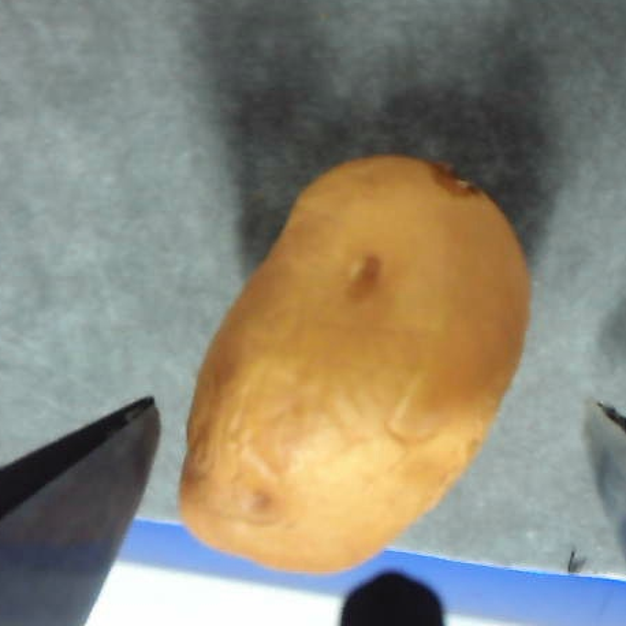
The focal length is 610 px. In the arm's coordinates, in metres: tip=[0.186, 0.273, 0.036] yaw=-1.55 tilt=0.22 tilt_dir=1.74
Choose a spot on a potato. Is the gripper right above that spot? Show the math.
Potato: at (362, 360)
Spot straight below the gripper: (383, 415)
Gap right in the image ≈ 0.003 m
Gap up in the image ≈ 0.027 m
Image right, in the arm's axes = (cos(yaw), sin(yaw)) = (cos(-1.55), sin(-1.55)) = (0.021, -1.000)
Image up, in the arm's axes = (-sin(yaw), cos(yaw)) = (1.000, 0.021)
Move = gap right × image right + gap up × image up = 0.003 × (0.021, -1.000) + 0.027 × (1.000, 0.021) = (0.027, -0.002) m
Target = tip + move = (0.186, 0.273) + (0.027, -0.002) = (0.213, 0.271) m
Distance to move = √(0.027² + (-0.002)²) = 0.027 m
Lined up (within 0.02 m)? 0.027 ≥ 0.02, so no
